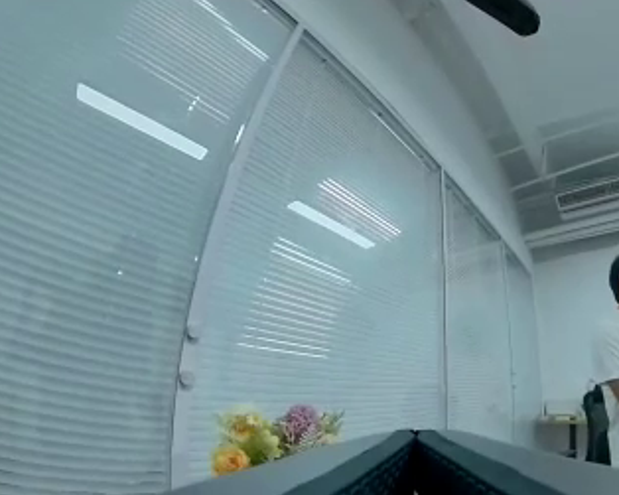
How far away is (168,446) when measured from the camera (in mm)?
545

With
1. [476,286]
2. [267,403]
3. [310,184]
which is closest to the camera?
[267,403]

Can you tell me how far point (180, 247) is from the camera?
2.236 ft

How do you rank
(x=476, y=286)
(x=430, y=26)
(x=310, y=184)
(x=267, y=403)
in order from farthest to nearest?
(x=430, y=26) → (x=476, y=286) → (x=310, y=184) → (x=267, y=403)

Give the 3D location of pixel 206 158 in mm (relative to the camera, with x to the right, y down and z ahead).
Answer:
(-260, -218, 764)

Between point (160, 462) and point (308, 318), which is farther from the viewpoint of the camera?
point (308, 318)

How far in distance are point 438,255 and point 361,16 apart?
1.327 m

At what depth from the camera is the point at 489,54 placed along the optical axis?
66.18 inches

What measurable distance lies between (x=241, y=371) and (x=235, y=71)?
0.820 metres

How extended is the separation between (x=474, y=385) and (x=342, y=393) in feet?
3.032

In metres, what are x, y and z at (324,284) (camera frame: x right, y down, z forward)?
(0.041, 0.111, 0.894)

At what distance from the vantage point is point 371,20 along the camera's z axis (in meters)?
1.467

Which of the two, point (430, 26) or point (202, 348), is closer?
point (202, 348)

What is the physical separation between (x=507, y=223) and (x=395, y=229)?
1.684 m

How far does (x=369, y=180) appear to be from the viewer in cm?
115.6

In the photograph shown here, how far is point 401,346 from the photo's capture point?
1.023 metres

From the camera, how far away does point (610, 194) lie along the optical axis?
1.811 m

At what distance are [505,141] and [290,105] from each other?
2.283 metres

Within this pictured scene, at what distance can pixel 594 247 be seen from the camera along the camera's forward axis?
2093 millimetres

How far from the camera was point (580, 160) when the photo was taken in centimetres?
205.2

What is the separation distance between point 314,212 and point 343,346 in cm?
42.1

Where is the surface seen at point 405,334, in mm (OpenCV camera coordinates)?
(350, 329, 1051)

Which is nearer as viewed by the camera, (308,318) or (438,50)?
(308,318)
